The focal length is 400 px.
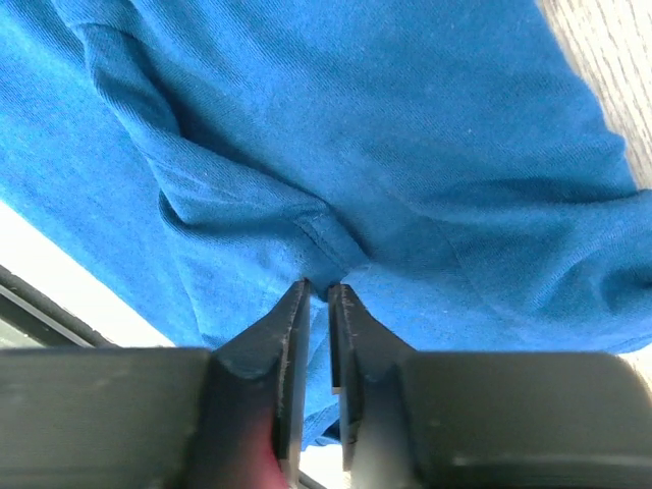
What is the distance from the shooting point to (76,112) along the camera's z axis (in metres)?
0.141

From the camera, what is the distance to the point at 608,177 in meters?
0.114

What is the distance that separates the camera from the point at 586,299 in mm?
120

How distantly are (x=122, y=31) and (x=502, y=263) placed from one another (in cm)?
13.4

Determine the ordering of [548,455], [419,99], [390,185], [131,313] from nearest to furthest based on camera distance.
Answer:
[548,455], [419,99], [390,185], [131,313]

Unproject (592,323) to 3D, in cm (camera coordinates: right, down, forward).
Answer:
(8.1, 2.4, 12.1)

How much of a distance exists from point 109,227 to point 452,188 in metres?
0.141

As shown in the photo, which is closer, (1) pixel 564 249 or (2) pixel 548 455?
(2) pixel 548 455

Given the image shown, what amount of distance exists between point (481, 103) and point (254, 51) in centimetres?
6.5

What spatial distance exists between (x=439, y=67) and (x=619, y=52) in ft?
0.200

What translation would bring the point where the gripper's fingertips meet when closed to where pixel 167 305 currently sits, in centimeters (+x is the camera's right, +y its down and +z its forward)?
(-7.4, 1.1, 4.2)

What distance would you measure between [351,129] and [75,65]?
9.1 centimetres

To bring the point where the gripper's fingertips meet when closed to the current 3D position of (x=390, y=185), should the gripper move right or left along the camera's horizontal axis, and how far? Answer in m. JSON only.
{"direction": "right", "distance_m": 0.024}

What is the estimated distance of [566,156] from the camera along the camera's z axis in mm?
112

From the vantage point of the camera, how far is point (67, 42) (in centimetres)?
12.2

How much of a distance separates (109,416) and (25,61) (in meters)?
0.148

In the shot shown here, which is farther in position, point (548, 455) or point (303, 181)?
point (303, 181)

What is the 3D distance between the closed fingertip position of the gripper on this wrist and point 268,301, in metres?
0.029

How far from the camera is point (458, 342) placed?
0.161 m

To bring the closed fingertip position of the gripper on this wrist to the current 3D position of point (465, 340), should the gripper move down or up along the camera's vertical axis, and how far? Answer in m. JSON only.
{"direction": "down", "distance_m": 0.020}

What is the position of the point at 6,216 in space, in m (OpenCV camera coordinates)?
(-0.149, -0.013, 0.183)

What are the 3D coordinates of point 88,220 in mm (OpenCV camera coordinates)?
(-102, -10, 169)

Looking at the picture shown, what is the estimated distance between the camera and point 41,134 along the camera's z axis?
0.148m

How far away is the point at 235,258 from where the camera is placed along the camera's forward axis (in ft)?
0.490

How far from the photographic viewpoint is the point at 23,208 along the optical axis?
6.51 inches

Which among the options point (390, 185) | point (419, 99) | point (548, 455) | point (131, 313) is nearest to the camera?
point (548, 455)
